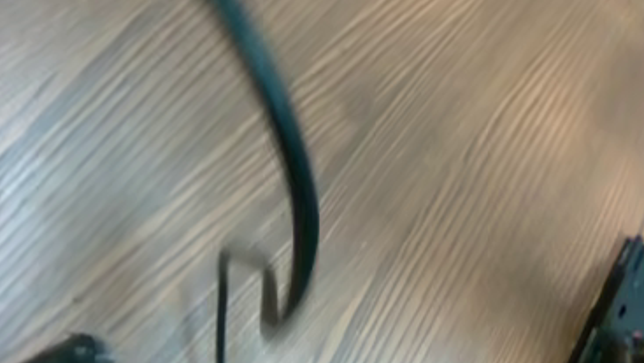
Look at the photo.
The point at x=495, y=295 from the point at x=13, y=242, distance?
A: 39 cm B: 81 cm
A

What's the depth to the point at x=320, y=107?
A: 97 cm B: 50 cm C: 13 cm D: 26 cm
B

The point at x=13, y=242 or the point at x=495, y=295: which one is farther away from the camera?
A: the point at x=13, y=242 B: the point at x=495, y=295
B

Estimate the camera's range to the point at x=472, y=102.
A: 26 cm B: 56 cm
B

